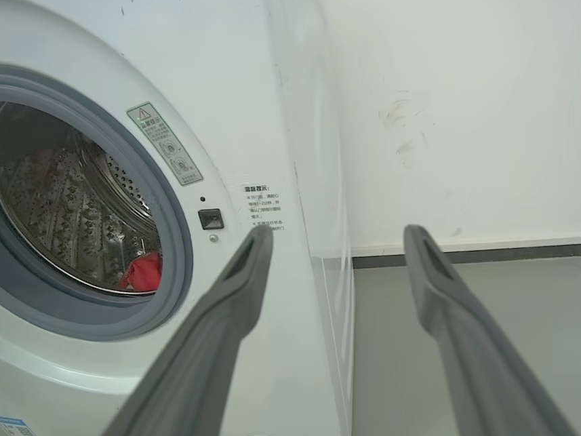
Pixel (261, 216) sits 326 mm from the camera.
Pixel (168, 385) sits 66 mm from the camera.
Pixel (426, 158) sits 865 mm from the camera.
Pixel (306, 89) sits 375 mm from the camera.
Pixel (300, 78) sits 346 mm from the camera.
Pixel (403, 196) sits 925 mm from the camera.
